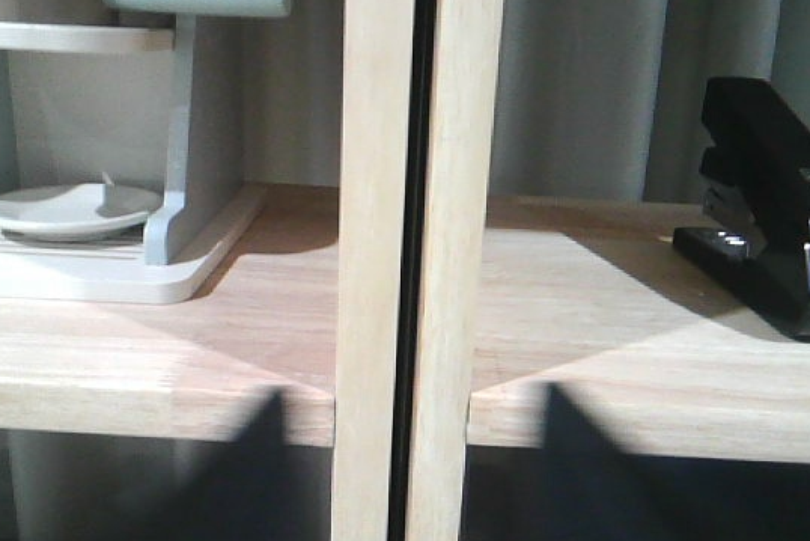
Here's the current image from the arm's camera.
The stapler at (803, 250) lies ahead of the gripper tips, along the gripper axis, by 18 centimetres.
To bring the tool in line with the stapler at (803, 250), nudge it right.
